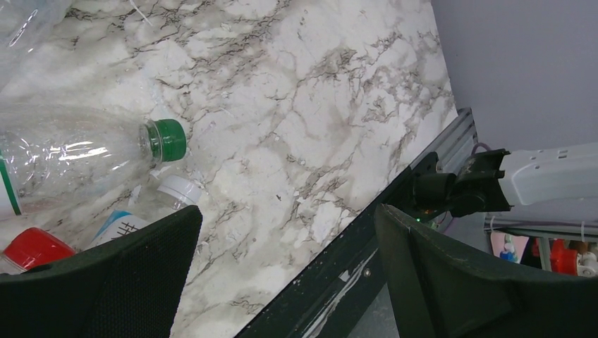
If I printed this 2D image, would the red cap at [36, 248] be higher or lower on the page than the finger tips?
lower
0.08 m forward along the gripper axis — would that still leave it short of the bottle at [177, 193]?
no
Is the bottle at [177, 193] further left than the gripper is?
yes
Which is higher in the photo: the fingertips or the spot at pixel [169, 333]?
the fingertips
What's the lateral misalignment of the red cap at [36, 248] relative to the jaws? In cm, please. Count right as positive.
-14.3
